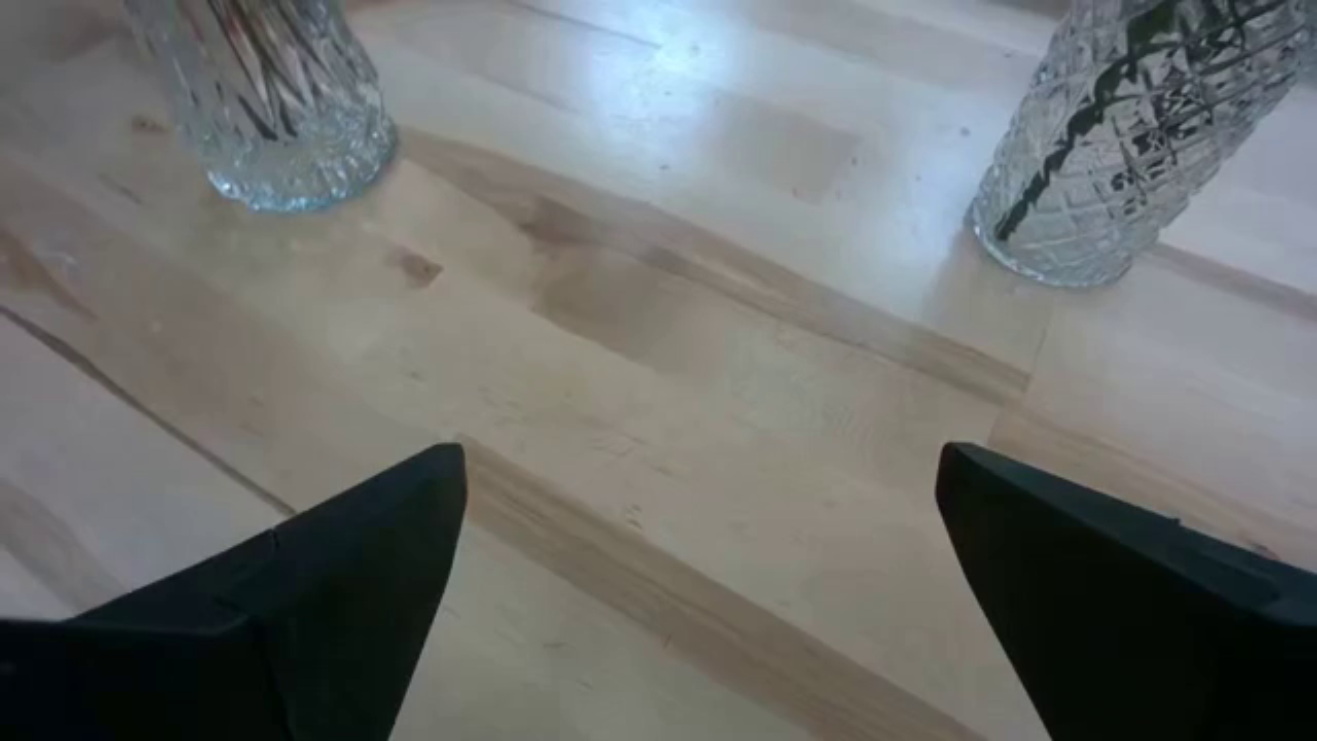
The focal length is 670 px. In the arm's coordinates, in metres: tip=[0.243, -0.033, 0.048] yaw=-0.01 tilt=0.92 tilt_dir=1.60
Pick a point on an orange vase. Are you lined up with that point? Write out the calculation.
Orange vase: pixel (268, 103)
Going straight down, the gripper lands at: (709, 580)
Error right in the picture ≈ -0.135 m
Error up in the picture ≈ 0.139 m
Picture right, in the arm's axes = (cos(yaw), sin(yaw)) = (cos(-0.01), sin(-0.01)) = (1.000, -0.010)
Picture up, in the arm's axes = (-sin(yaw), cos(yaw)) = (0.010, 1.000)
Move = error right × picture right + error up × picture up = -0.135 × (1.000, -0.010) + 0.139 × (0.010, 1.000) = (-0.134, 0.140) m
Target = tip + move = (0.243, -0.033) + (-0.134, 0.140) = (0.109, 0.107) m
Distance to move = √((-0.134)² + 0.140²) = 0.194 m
Lined up (within 0.02 m)? 0.194 ≥ 0.02, so no
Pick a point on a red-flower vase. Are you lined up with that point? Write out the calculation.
Red-flower vase: pixel (1099, 143)
Going straight down, the gripper lands at: (709, 580)
Error right in the picture ≈ 0.109 m
Error up in the picture ≈ 0.104 m
Picture right, in the arm's axes = (cos(yaw), sin(yaw)) = (cos(-0.01), sin(-0.01)) = (1.000, -0.010)
Picture up, in the arm's axes = (-sin(yaw), cos(yaw)) = (0.010, 1.000)
Move = error right × picture right + error up × picture up = 0.109 × (1.000, -0.010) + 0.104 × (0.010, 1.000) = (0.110, 0.103) m
Target = tip + move = (0.243, -0.033) + (0.110, 0.103) = (0.353, 0.070) m
Distance to move = √(0.110² + 0.103²) = 0.151 m
Lined up (within 0.02 m)? 0.151 ≥ 0.02, so no
